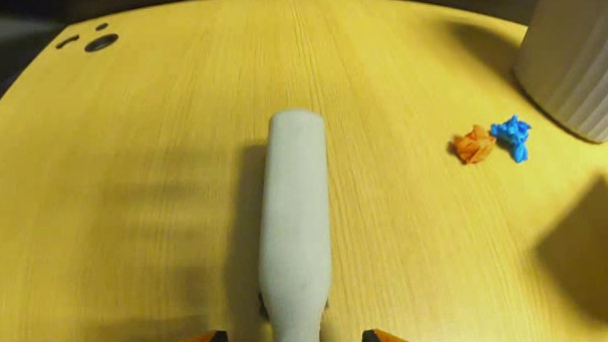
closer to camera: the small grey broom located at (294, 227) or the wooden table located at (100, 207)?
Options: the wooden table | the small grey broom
the small grey broom
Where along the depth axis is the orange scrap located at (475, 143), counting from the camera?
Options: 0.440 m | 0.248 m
0.248 m
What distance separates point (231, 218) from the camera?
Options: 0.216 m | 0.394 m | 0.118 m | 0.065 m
0.216 m
